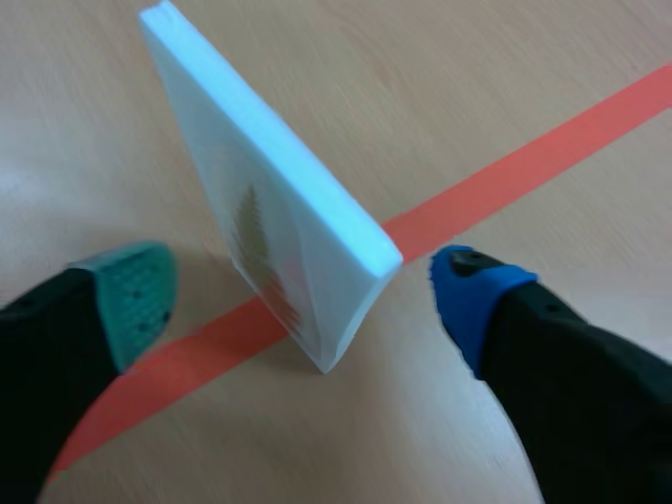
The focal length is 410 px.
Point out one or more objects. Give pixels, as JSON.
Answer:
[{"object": "card", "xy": [268, 200]}]

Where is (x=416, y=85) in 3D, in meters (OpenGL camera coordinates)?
(0.038, 0.084, -0.208)

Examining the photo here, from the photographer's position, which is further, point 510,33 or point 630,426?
point 510,33

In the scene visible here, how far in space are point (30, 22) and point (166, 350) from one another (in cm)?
19.4

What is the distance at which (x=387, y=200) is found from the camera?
18.6cm

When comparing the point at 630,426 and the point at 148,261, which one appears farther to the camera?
the point at 148,261

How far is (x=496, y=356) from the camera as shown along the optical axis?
98 mm

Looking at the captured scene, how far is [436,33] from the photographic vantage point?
0.722ft

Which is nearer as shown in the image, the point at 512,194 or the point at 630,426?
the point at 630,426

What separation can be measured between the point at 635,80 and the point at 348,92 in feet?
0.50

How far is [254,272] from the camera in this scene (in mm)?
146

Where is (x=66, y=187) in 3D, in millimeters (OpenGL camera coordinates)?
(-124, 28, -182)

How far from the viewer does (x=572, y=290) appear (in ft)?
0.57

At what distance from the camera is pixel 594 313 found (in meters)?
0.17

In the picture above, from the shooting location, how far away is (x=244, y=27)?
218 mm

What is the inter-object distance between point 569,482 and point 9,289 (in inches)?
7.93

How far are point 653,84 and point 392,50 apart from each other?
0.14 metres

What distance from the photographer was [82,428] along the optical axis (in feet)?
0.49
